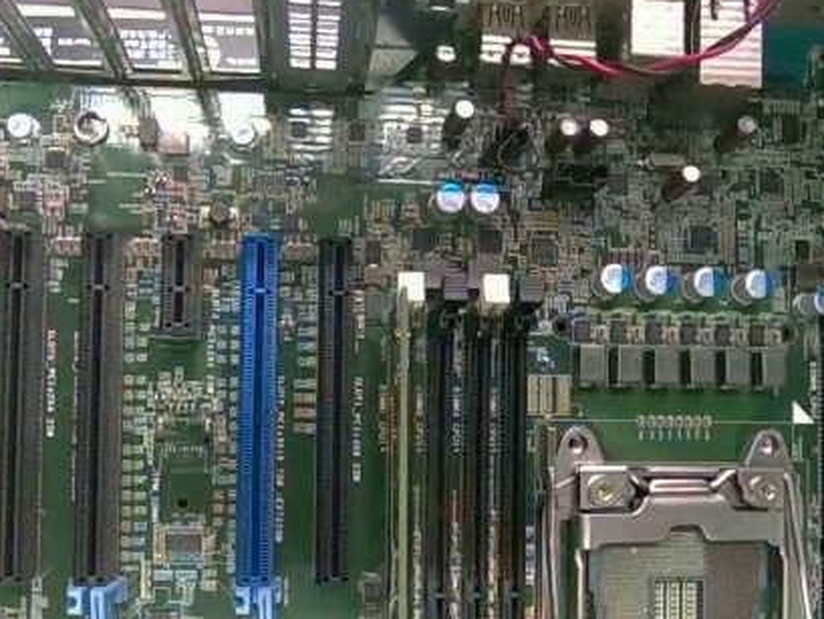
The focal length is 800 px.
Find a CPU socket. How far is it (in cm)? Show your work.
Location: (675, 593)
Edge pixels: (540, 611), (810, 614)
Size in pixels = √((810 - 540)² + (614 - 611)²) = 270 px
Real size ≈ 7.9 cm
Distance = focal length · real size / size in pixels = 800 · 7.9 / 270 = 23.4 cm
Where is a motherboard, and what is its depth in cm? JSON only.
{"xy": [254, 404], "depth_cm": 20.9}
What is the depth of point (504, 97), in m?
0.203
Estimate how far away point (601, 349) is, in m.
0.222
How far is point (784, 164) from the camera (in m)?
0.231
